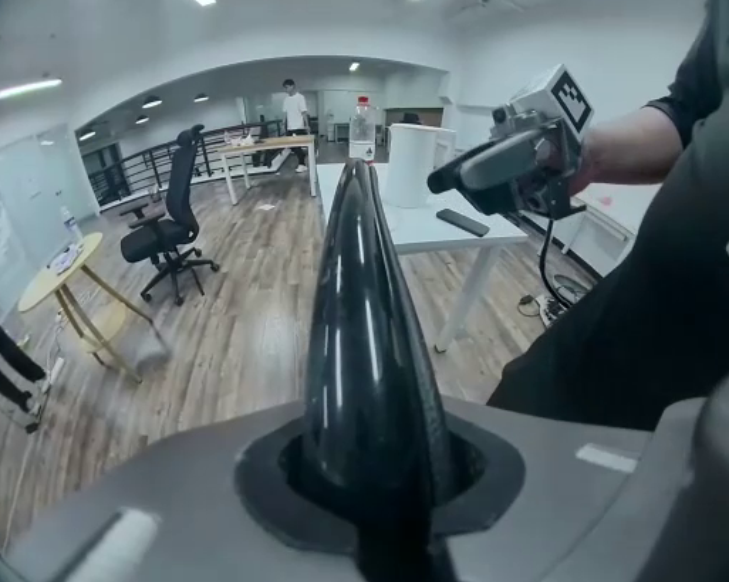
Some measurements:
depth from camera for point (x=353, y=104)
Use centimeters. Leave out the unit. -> 431.7
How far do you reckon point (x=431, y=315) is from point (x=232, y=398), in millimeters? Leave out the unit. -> 1157
